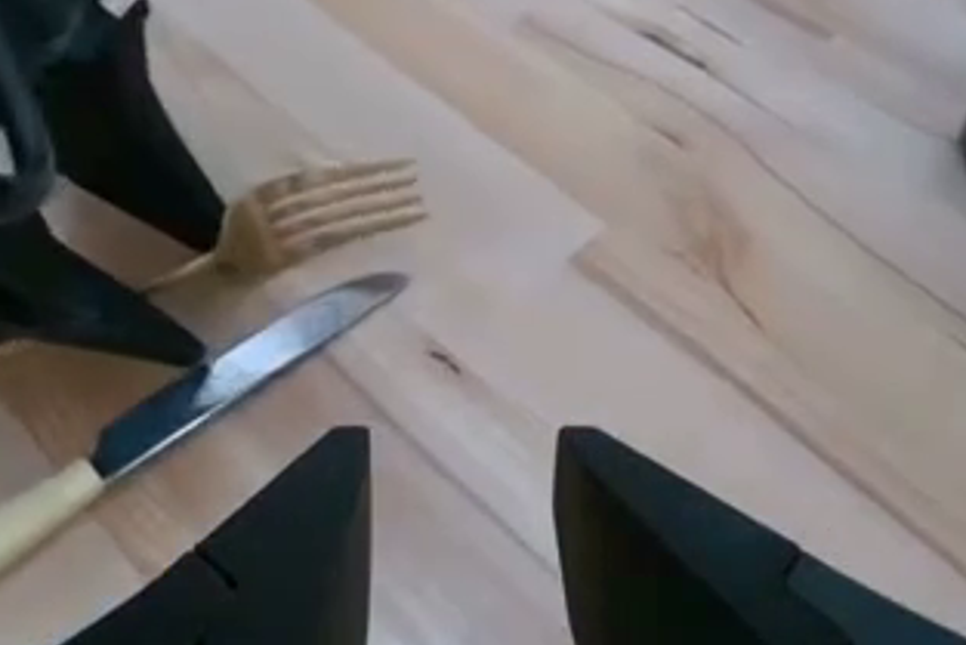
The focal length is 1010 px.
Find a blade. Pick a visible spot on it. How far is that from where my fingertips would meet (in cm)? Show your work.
Where the fingertips would meet: pixel (479, 466), depth: about 10.9 cm
Blade: pixel (270, 353), depth: about 29.1 cm
Ahead = object depth - fingertip depth = 29.1 - 10.9 = 18.2 cm
Right of the fingertips: about -4.3 cm
Down from the fingertips: about -0.2 cm
Distance = sqrt(ahead^2 + right^2 + down^2) = sqrt(18.2^2 + (-4.3)^2 + (-0.2)^2) = 18.7 cm
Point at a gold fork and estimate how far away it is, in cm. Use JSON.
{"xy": [331, 205], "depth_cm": 31.9}
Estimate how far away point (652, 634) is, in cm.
7.7
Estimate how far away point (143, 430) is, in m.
0.276
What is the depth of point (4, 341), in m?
0.293
